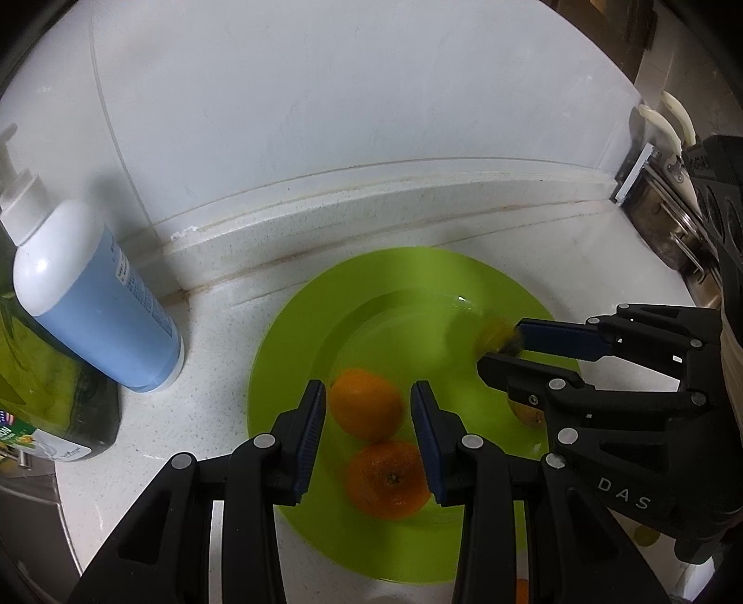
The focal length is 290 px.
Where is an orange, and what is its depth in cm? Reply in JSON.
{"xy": [365, 403], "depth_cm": 10.6}
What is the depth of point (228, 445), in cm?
14.3
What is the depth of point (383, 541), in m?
0.11
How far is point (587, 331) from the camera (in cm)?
10.9
